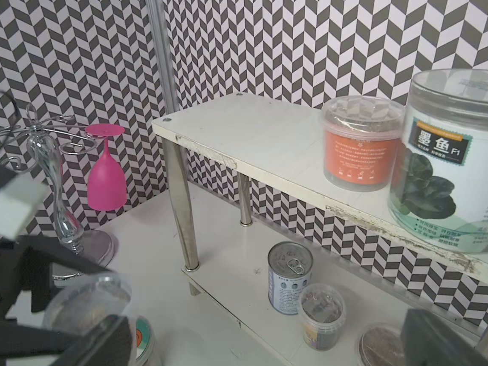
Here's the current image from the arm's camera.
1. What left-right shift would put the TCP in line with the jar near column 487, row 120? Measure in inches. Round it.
5 inches right
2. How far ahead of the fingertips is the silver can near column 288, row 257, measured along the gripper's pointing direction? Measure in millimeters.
About 284 millimeters
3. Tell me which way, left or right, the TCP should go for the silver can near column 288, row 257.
Right
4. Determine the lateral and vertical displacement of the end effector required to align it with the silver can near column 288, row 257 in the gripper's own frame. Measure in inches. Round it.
2 inches right / 10 inches down
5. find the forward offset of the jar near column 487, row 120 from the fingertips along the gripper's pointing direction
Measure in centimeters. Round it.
About 9 centimeters
